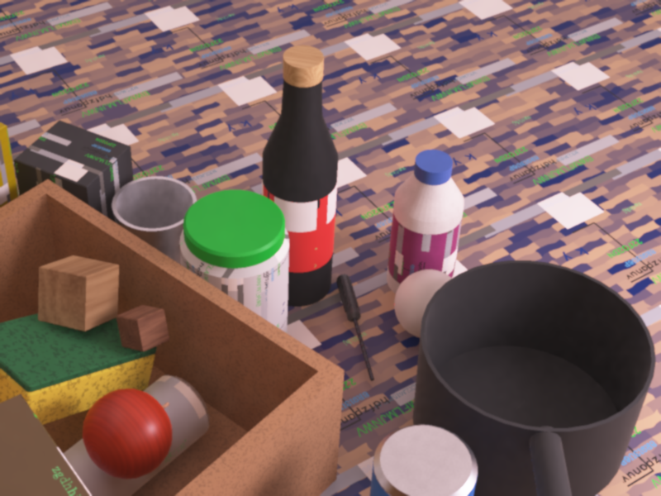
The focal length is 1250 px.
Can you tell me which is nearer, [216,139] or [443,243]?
[443,243]

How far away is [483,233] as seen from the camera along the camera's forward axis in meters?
1.135

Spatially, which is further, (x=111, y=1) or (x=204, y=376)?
(x=111, y=1)

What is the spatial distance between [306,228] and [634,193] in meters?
0.362

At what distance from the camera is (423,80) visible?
1.310m

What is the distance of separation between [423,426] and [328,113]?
520 millimetres

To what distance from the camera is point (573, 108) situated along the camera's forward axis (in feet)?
4.212

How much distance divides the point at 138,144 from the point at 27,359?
394 mm

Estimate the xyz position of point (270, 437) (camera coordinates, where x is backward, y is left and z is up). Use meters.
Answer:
(-0.803, 0.038, -0.122)

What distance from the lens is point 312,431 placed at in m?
0.850

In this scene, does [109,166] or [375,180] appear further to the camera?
[375,180]

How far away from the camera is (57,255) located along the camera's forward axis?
100.9 cm

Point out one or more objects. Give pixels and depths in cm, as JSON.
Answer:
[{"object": "block", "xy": [78, 293], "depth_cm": 88.6}, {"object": "pot", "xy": [534, 376], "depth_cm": 100.4}]

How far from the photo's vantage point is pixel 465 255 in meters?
1.113

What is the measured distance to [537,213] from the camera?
1.159m

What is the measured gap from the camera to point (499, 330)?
101.5 centimetres

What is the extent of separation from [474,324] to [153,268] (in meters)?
0.263

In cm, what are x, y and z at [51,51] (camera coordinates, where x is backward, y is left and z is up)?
(-132.1, 29.4, 20.7)
